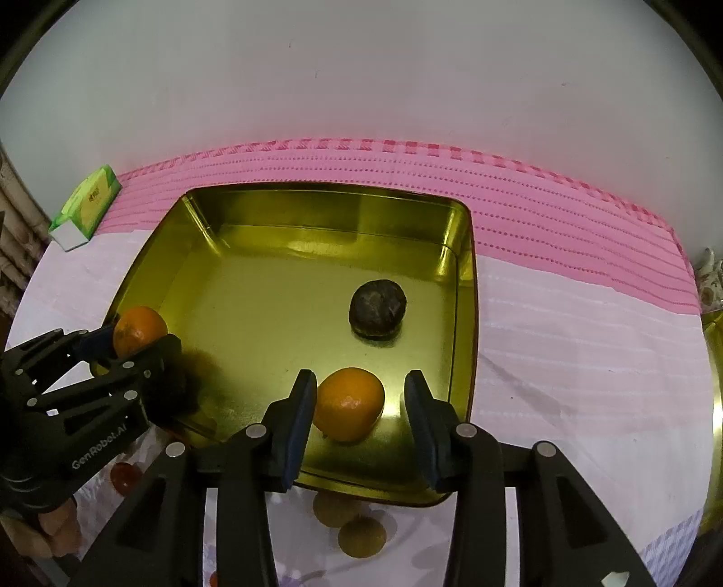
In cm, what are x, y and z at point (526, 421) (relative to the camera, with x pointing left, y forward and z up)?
(-10.5, 14.2, -7.2)

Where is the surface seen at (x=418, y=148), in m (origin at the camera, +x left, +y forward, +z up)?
(-0.068, 0.275, 0.180)

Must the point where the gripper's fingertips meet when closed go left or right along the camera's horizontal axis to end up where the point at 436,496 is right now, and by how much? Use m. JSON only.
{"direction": "right", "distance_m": 0.030}

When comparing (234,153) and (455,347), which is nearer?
(455,347)

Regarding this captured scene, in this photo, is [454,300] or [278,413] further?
[454,300]

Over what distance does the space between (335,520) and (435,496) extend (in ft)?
0.190

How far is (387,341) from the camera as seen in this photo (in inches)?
6.93

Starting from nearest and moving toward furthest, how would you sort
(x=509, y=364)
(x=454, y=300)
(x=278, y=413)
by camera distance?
(x=278, y=413), (x=509, y=364), (x=454, y=300)

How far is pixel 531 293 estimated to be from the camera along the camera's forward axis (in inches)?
7.28

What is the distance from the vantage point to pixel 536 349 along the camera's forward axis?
164 millimetres

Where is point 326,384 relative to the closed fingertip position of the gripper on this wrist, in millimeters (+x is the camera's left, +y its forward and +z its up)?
(18, 7, -3)

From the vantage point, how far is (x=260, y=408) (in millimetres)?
158

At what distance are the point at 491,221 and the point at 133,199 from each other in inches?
18.75

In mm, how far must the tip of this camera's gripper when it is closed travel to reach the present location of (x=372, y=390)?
7

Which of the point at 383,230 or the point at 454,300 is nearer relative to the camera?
the point at 454,300

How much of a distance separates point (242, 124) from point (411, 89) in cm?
21.8

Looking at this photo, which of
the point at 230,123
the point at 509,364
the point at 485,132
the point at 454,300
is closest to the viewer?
the point at 509,364

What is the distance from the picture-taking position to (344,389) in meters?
0.130

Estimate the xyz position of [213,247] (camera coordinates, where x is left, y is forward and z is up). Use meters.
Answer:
(0.134, 0.227, 0.055)

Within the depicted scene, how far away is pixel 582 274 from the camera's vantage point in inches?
7.48

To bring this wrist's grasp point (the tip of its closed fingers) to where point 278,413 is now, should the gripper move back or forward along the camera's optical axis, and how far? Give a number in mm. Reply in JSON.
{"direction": "back", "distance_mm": 42}

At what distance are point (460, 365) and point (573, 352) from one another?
0.340 feet

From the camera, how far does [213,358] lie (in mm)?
176

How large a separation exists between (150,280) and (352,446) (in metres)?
0.200

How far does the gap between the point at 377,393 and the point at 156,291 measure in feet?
0.649

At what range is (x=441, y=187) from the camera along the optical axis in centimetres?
24.5

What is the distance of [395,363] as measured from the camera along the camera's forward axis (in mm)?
169
